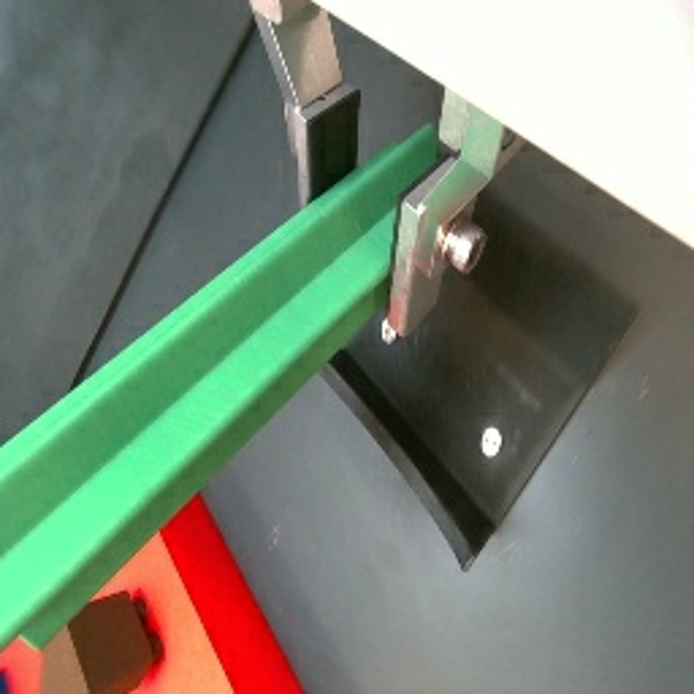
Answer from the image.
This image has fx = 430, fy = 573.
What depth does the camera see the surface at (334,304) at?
5.1 inches
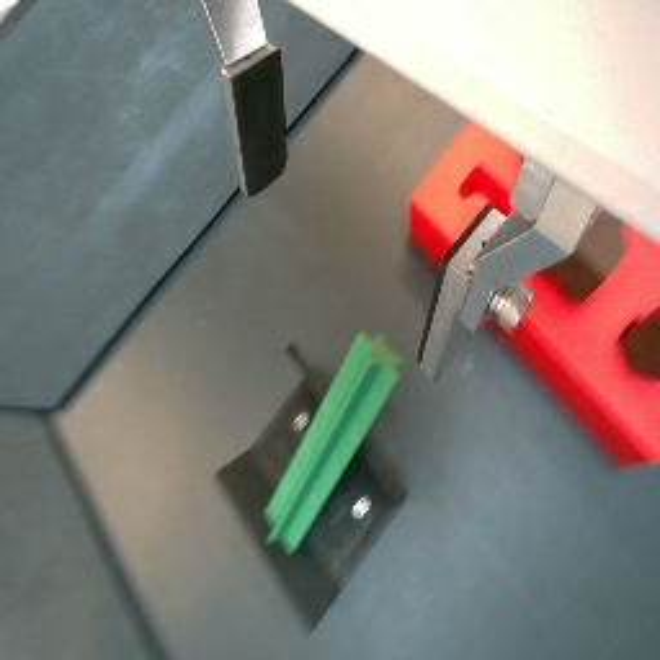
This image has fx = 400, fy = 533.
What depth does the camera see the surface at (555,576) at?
12.1 inches
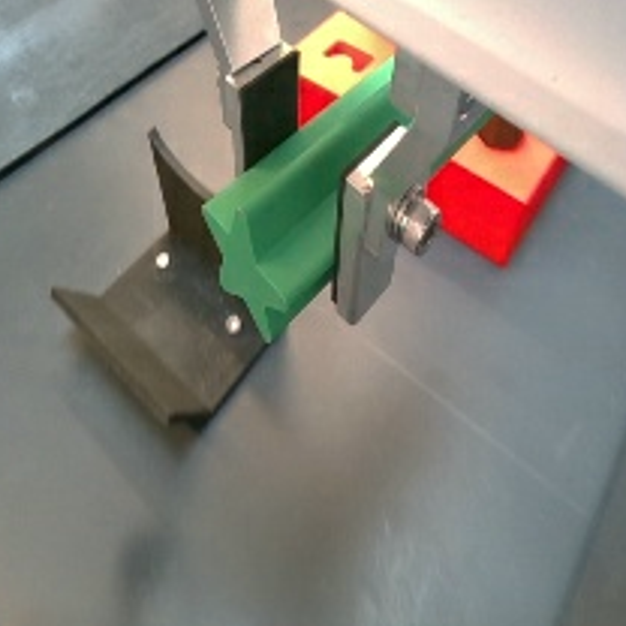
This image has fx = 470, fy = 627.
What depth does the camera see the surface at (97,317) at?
12.1 inches
